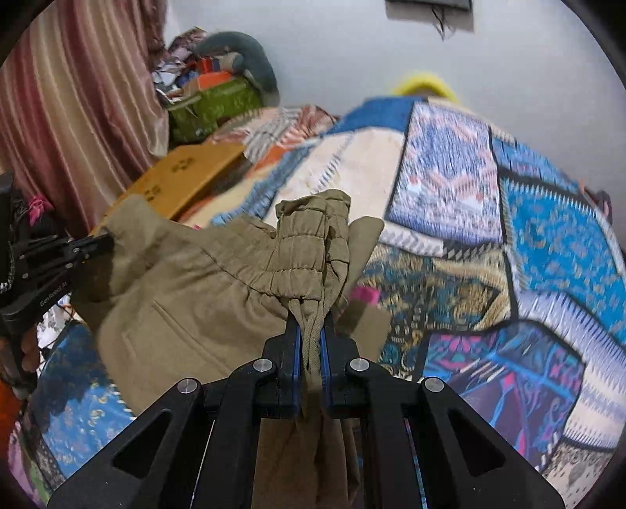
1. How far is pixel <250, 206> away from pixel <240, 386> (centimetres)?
33 cm
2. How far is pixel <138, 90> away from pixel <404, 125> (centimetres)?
160 cm
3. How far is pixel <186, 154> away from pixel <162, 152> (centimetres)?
89 cm
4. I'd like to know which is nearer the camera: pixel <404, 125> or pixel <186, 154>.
Pixel <404, 125>
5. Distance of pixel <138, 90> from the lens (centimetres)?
96 cm
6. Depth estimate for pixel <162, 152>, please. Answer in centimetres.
123 cm
